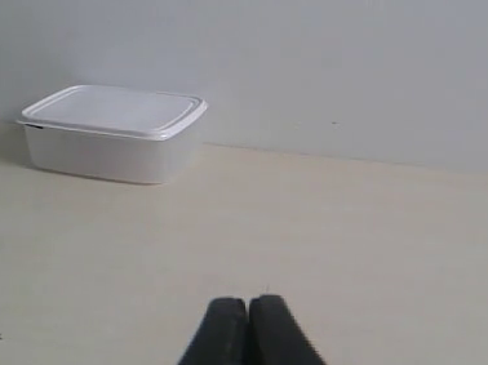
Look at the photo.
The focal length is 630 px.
What would the container near (91, 130) measure tip to tip?
roughly 19.8 cm
What's the z-distance of the container near (91, 130) from the camera?
roughly 67.3 cm
